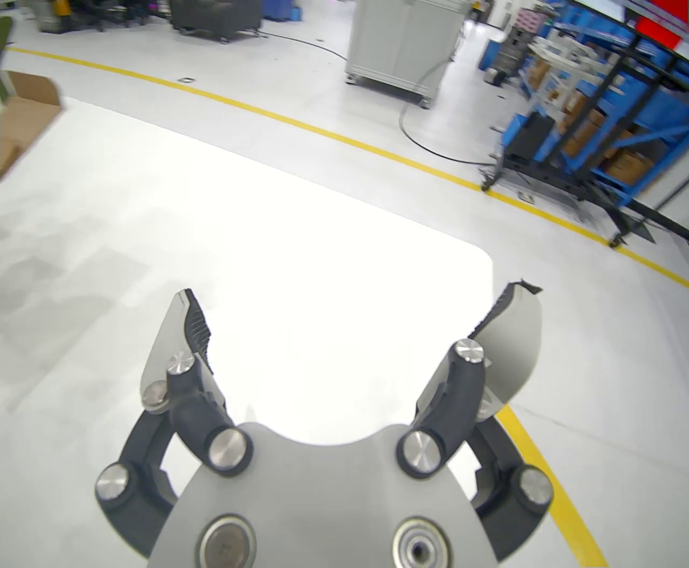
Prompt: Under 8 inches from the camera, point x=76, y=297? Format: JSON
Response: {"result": false}

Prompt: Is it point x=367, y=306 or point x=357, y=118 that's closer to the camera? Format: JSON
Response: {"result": "point x=367, y=306"}

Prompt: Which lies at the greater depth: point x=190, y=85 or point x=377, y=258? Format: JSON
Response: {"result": "point x=190, y=85"}

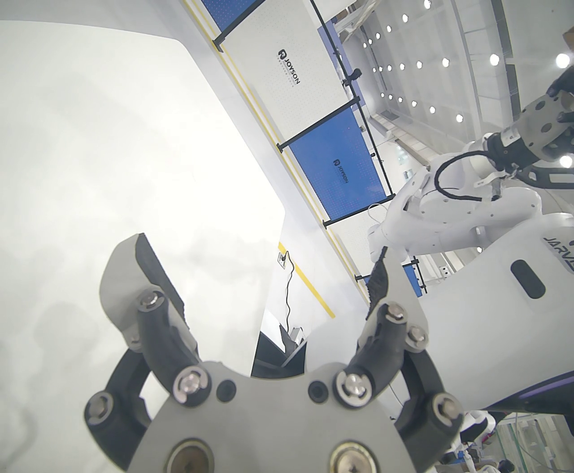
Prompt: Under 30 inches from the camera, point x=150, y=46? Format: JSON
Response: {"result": true}

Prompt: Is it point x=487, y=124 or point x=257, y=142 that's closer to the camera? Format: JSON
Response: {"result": "point x=257, y=142"}

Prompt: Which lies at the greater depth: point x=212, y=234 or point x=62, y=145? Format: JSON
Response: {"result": "point x=212, y=234"}

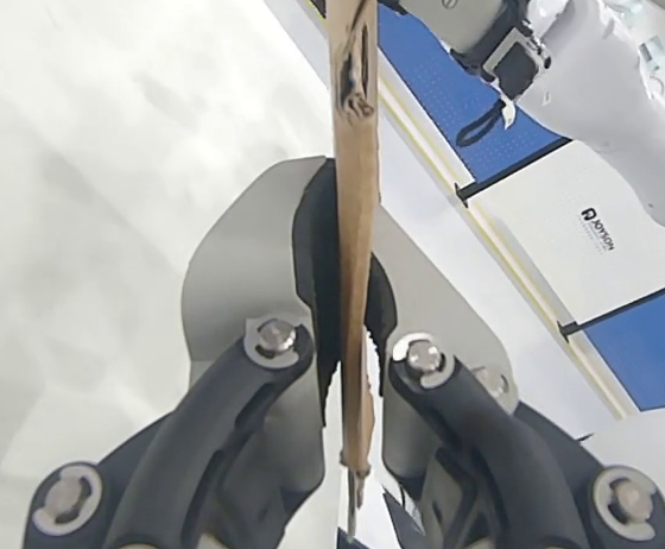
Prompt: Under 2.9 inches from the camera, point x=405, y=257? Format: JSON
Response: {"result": false}

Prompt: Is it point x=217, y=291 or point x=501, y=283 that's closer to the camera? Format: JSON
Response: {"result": "point x=217, y=291"}

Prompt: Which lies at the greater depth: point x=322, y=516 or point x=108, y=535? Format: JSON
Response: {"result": "point x=322, y=516"}

